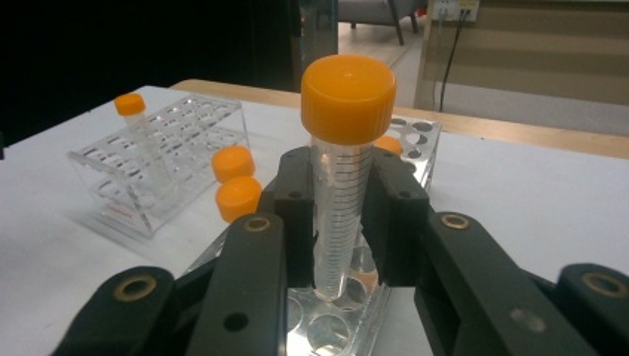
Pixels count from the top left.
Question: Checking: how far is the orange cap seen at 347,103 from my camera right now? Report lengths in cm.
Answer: 6.6cm

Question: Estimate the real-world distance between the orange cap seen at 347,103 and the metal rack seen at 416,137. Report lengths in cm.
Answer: 22.5cm

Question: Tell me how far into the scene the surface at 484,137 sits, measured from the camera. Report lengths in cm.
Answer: 44.4cm

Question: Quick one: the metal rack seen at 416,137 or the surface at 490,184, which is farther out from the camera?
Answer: the surface at 490,184

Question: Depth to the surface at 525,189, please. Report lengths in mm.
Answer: 330mm

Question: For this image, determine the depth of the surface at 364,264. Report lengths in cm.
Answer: 17.1cm

